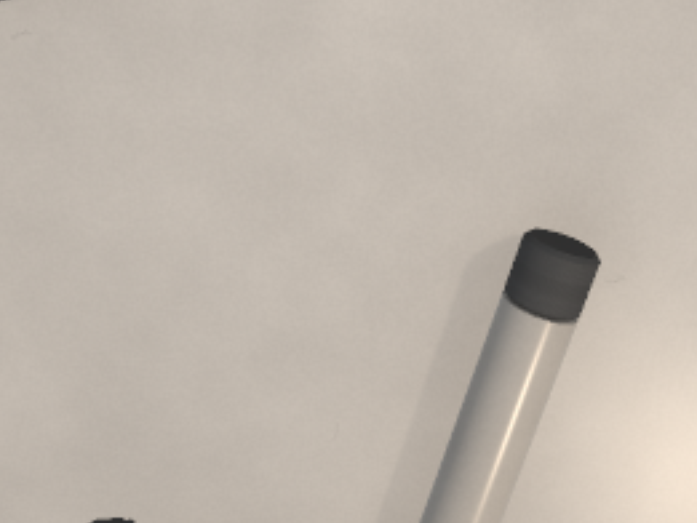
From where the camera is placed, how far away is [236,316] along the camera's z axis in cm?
18.8

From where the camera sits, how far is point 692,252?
17.5cm

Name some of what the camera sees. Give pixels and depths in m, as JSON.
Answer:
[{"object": "marker", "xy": [474, 489], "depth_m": 0.179}]

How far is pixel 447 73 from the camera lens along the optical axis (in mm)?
169

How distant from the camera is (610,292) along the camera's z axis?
0.179 meters

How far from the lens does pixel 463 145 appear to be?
173 millimetres

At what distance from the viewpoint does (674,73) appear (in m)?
0.165

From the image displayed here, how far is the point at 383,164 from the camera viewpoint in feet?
0.576
